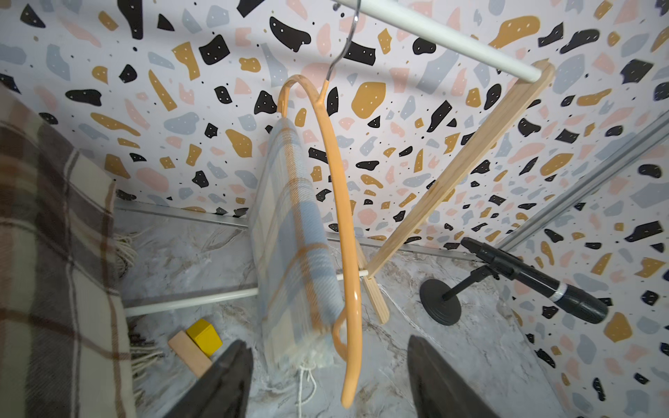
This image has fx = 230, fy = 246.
In the tool frame, the up-or-down offset from the tool line to the thin metal hook near (347, 45) is 138 mm up.
Counting only the direction the gripper points, the yellow block is ahead of the jaw tips by 192 mm.
To line up with the yellow block, the gripper must shift left.
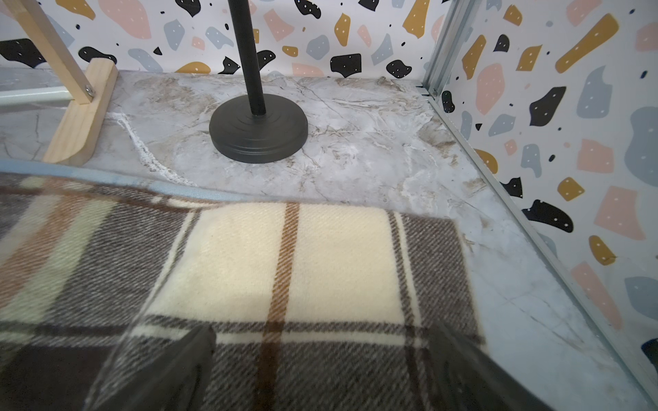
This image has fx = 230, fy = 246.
Counting only the direction the gripper points, the brown plaid scarf is ahead of the jaw tips by 29 mm.
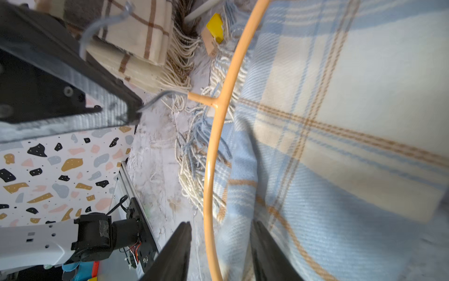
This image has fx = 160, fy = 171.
Counting only the direction the gripper points, the yellow tag near (214, 25) is ahead of the jaw tips by 306 mm.
